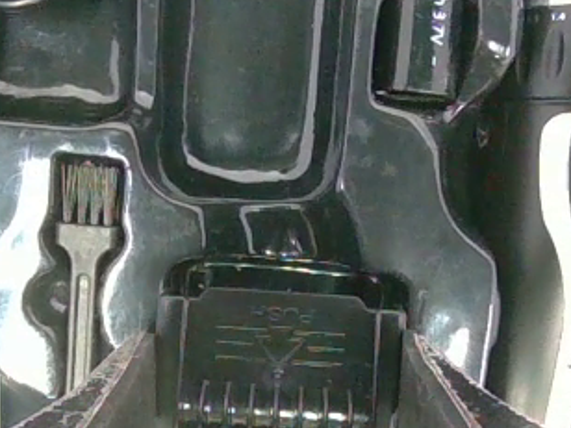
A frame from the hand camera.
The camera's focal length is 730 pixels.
Of the two, point (x=438, y=310) and point (x=469, y=419), the farther is point (x=438, y=310).
distance from point (x=58, y=2) to point (x=291, y=49) is roughly 60mm
The vector from point (x=438, y=310) to point (x=219, y=415) has a length of 52mm.
When point (x=58, y=2) and point (x=499, y=214) are compared by distance to the camera, the closer is point (x=499, y=214).
In this image, the depth of point (x=219, y=415) is roughly 140mm.
In camera coordinates, point (x=291, y=49) has a depth of 187mm.
The picture puts point (x=364, y=188) at a depth of 155mm.
